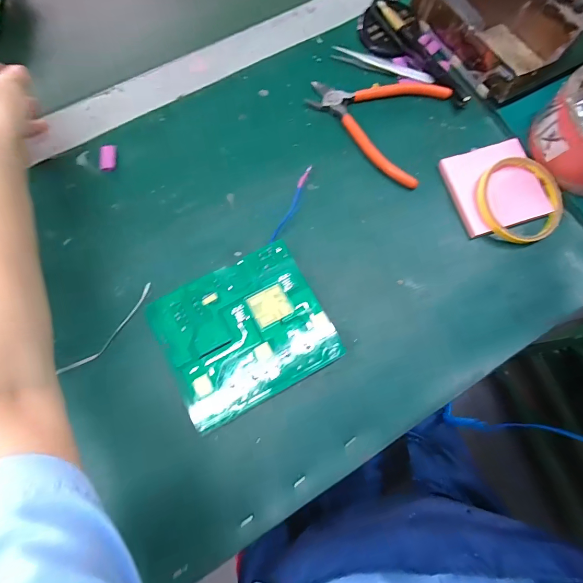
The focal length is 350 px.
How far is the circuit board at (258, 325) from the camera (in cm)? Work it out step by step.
Opposite edges: (175, 374), (319, 301)
Actual span parallel to the image plane ≈ 13.8 cm
Span in pixels = √((319 - 175)² + (374 - 301)²) = 161 px
Depth = focal length × actual span / span in pixels = 350 × 13.8 / 161 = 30.0 cm
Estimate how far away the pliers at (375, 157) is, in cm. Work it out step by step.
Opposite edges: (315, 91), (453, 92)
Actual span parallel to the image plane ≈ 14.5 cm
Span in pixels = √((453 - 315)² + (92 - 91)²) = 138 px
Depth = focal length × actual span / span in pixels = 350 × 14.5 / 138 = 36.8 cm
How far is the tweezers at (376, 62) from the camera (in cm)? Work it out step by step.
Opposite edges: (332, 49), (430, 76)
Actual span parallel to the image plane ≈ 11.2 cm
Span in pixels = √((430 - 332)² + (76 - 49)²) = 102 px
Depth = focal length × actual span / span in pixels = 350 × 11.2 / 102 = 38.4 cm
